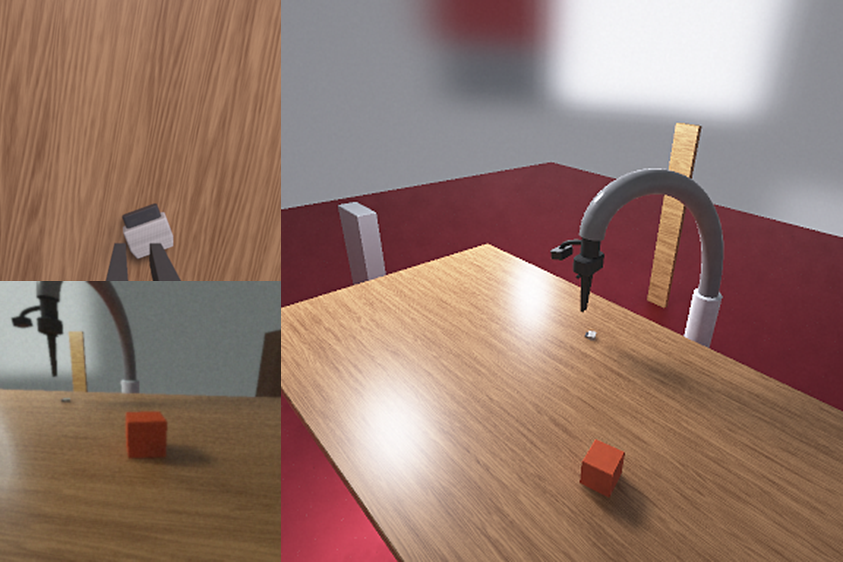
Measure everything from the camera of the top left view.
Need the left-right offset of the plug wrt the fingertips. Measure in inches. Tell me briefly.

0.4in right or so.

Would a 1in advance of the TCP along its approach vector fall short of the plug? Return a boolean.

true

